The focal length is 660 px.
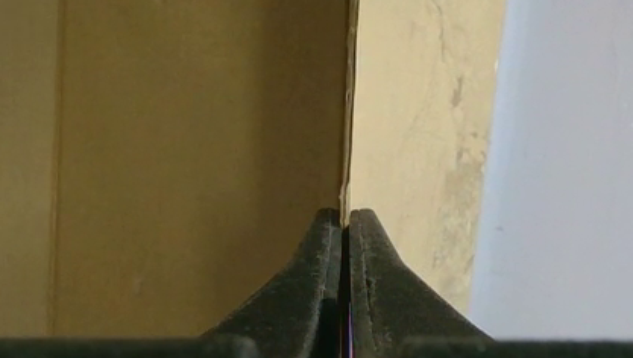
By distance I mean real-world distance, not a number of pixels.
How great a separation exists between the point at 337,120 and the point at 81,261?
10.2 cm

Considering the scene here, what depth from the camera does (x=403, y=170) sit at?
436mm

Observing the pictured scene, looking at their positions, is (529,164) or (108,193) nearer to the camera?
(108,193)

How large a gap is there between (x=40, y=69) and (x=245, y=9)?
72mm

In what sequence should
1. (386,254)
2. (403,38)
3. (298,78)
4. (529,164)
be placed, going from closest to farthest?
1. (386,254)
2. (298,78)
3. (403,38)
4. (529,164)

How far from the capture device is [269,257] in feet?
0.637

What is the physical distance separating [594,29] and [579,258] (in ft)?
0.666

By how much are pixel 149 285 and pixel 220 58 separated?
0.076 m

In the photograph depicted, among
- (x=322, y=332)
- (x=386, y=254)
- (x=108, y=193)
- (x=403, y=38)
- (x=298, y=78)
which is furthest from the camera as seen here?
(x=403, y=38)

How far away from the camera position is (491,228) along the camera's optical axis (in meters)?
0.616

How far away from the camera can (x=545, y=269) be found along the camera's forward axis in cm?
60.0

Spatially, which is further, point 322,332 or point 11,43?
point 11,43

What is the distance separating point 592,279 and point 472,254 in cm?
10.7

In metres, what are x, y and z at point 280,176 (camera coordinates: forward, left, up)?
(0.189, 0.010, 0.001)

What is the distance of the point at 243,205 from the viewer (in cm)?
19.5

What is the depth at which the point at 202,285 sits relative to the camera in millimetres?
205

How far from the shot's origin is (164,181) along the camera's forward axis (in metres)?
0.205

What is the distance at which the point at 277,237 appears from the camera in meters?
0.192

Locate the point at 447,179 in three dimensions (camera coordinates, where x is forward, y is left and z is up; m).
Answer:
(0.501, -0.100, 0.000)

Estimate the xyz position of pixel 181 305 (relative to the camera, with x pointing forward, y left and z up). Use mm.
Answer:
(209, 42, -39)

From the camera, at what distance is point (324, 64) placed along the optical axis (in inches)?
7.08

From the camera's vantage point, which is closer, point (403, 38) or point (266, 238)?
point (266, 238)

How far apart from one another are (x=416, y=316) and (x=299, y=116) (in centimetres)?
10.8
